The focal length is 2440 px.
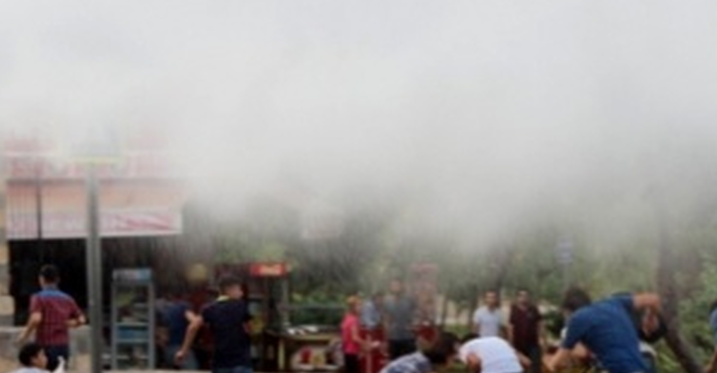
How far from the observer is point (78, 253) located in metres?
43.7

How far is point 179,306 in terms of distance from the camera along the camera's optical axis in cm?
3433

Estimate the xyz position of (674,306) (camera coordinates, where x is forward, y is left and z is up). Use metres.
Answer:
(26.24, -3.42, -1.30)

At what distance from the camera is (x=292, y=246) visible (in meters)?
53.6

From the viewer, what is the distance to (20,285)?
40.9 metres

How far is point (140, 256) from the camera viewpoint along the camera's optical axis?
154 ft

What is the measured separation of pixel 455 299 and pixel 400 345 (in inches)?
1190

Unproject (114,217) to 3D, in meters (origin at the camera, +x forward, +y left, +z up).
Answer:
(36.70, 3.64, -0.47)

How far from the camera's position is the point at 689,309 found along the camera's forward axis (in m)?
28.6

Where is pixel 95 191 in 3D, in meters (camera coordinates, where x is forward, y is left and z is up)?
(19.26, 2.06, -0.04)

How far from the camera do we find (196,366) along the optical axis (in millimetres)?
35156

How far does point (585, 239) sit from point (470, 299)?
27856 millimetres

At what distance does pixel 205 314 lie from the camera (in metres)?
19.2

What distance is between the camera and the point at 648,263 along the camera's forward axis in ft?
113
